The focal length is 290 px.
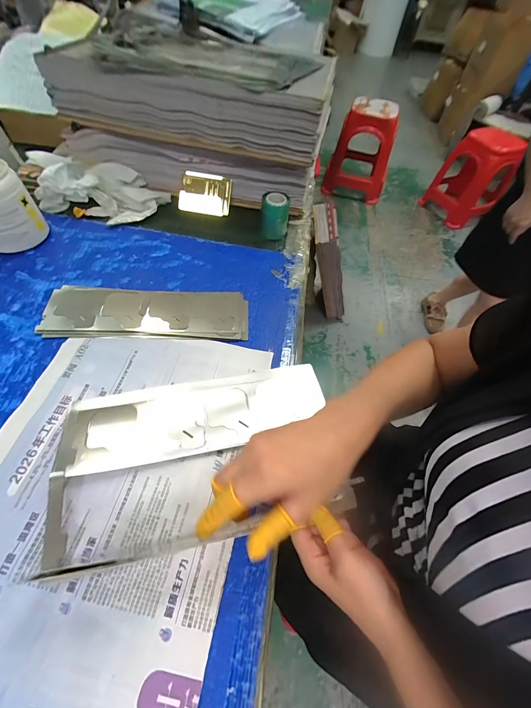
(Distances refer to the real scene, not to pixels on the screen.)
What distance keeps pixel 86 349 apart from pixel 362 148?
203.9 centimetres

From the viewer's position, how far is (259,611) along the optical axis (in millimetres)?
256

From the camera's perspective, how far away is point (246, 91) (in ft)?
1.428

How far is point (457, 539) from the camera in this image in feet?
0.632

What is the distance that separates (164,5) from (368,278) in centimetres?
132.7

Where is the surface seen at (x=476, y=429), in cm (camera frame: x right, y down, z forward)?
(15.5, 5.6, 21.4)

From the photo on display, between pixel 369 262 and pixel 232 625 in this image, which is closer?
pixel 232 625

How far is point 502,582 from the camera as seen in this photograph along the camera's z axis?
0.540 feet

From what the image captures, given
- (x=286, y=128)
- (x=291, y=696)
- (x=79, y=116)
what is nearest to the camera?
(x=286, y=128)

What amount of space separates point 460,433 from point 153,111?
0.616 meters

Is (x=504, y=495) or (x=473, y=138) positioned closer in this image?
(x=504, y=495)

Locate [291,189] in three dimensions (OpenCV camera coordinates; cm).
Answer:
(4.9, -31.2, 55.0)

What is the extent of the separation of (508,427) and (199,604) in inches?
11.22

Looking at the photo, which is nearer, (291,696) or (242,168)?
(242,168)

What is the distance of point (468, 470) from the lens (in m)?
0.201

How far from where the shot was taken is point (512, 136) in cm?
165.6

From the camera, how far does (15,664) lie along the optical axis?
0.224m

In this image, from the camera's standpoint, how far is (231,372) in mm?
385

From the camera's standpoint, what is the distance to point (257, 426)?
0.344 m

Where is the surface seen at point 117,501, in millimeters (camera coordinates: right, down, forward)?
(-149, 149, 292)

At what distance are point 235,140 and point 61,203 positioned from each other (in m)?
0.337

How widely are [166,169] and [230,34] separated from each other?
0.282 m

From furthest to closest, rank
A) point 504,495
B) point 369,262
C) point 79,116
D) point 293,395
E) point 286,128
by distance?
point 369,262 > point 79,116 > point 286,128 > point 293,395 > point 504,495
